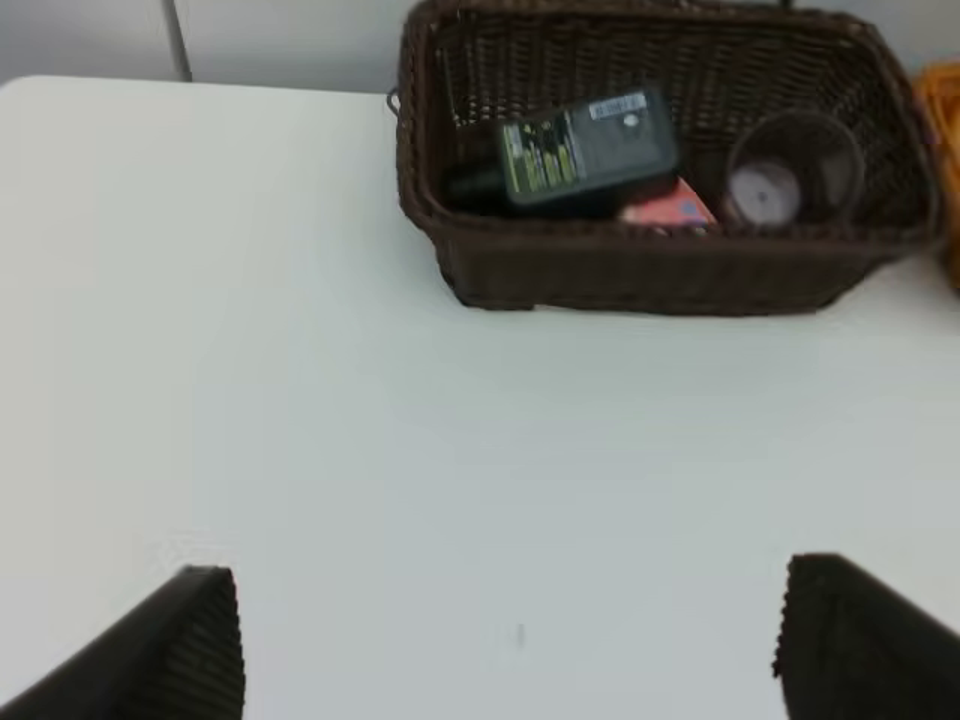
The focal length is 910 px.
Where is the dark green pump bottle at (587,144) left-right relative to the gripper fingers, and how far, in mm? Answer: Estimate: 57 mm to the right.
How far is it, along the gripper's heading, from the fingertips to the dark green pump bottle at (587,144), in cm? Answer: The dark green pump bottle at (587,144): 43.6 cm.
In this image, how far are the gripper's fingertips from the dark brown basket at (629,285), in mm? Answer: Looks like 408 mm.
